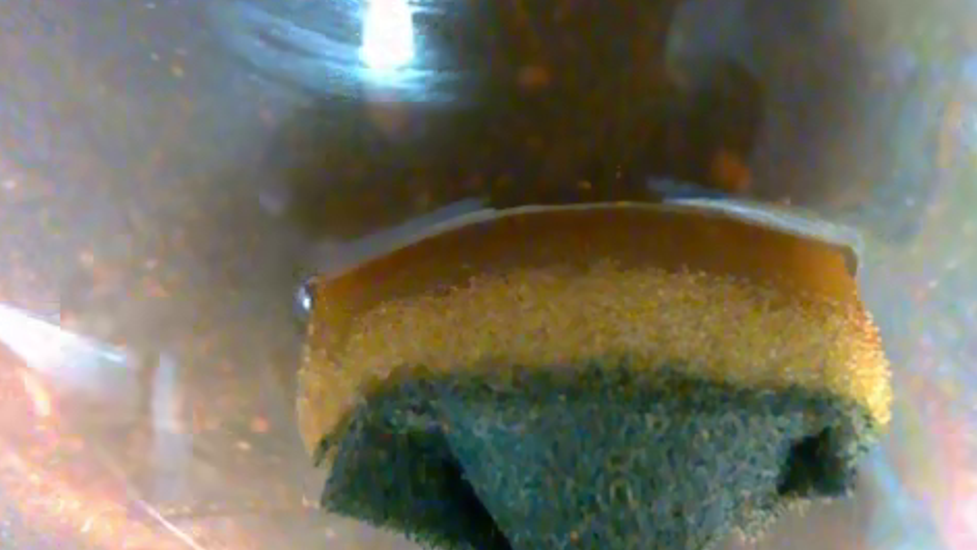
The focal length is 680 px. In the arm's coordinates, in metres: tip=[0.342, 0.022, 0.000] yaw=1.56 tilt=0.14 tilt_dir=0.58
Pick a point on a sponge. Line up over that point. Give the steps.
Sponge: pixel (598, 382)
Where the gripper would land: (583, 514)
Gap right in the picture ≈ 0.001 m
Gap up in the picture ≈ 0.039 m
Picture right, in the arm's axes = (cos(yaw), sin(yaw)) = (cos(1.56), sin(1.56)) = (0.011, 1.000)
Picture up, in the arm's axes = (-sin(yaw), cos(yaw)) = (-1.000, 0.011)
Move = gap right × picture right + gap up × picture up = 0.001 × (0.011, 1.000) + 0.039 × (-1.000, 0.011) = (-0.039, 0.001) m
Goal = tip + move = (0.342, 0.022) + (-0.039, 0.001) = (0.303, 0.023) m
Distance to move = √((-0.039)² + 0.001²) = 0.039 m
Lined up before the move (within 0.02 m)? 0.039 ≥ 0.02, so no
